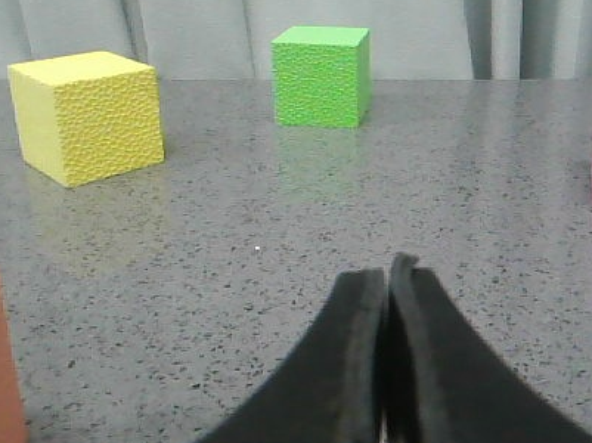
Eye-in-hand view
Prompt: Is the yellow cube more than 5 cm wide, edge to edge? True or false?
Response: true

